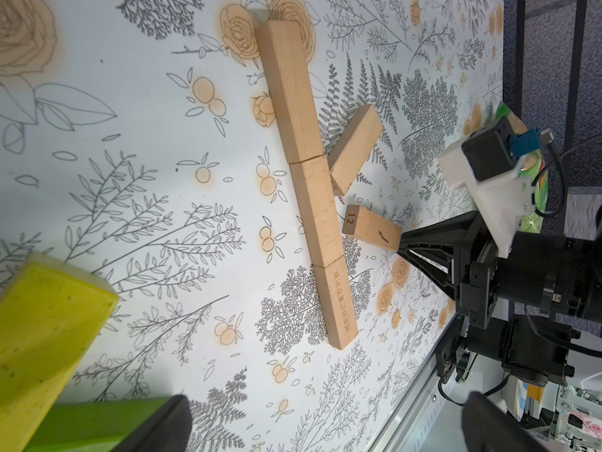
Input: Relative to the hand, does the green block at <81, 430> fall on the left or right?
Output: Confirmed: left.
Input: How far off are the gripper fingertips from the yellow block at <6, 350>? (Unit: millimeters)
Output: It's 104 millimeters.
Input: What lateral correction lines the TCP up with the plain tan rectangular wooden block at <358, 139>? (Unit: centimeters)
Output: From here, 2.9 centimeters right.
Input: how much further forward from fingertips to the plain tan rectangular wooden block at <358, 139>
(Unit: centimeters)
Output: I'd say 17.6 centimeters.
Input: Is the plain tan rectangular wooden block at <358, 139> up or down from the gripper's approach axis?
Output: Shift up.
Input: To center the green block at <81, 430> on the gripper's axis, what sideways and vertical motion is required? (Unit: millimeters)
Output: Shift 98 millimeters left and 26 millimeters down.
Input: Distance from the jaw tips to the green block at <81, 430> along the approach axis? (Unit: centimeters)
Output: Around 0.8 centimeters forward.
